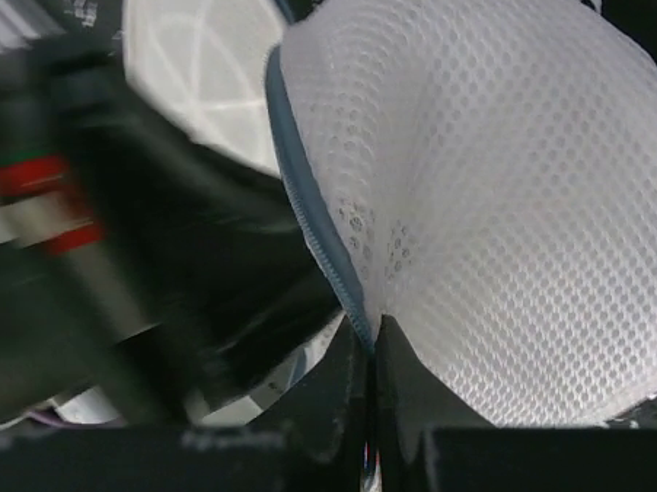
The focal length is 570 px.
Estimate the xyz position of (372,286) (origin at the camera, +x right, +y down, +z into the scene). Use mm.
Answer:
(10, 9, 123)

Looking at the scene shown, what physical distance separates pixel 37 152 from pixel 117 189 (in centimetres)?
2.1

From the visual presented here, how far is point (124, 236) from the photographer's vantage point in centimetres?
13.9

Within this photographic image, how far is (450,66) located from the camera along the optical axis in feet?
0.472

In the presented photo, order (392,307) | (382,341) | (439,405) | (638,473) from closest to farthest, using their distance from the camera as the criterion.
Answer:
(638,473) → (439,405) → (382,341) → (392,307)

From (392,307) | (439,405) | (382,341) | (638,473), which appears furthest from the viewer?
(392,307)

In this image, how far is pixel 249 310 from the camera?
169 millimetres

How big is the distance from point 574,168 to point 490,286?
4.1cm

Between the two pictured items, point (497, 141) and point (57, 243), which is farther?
point (497, 141)

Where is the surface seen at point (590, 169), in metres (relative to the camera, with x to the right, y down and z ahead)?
(0.073, -0.021, 0.154)

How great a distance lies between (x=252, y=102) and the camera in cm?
30.9

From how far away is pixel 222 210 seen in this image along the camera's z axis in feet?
0.507

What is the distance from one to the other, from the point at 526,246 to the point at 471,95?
0.143 feet

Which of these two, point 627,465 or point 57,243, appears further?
point 57,243

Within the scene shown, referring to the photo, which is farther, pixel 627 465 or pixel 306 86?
pixel 306 86

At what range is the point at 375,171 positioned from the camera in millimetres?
129

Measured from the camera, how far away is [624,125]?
155mm

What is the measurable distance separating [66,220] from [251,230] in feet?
0.159

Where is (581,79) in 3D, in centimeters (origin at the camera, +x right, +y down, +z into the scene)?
(7.0, -4.6, 15.1)

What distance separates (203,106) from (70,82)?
0.675ft

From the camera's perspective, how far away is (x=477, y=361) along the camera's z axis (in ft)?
0.501

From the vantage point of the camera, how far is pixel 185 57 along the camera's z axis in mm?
327

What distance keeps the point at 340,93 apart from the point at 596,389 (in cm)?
11.3
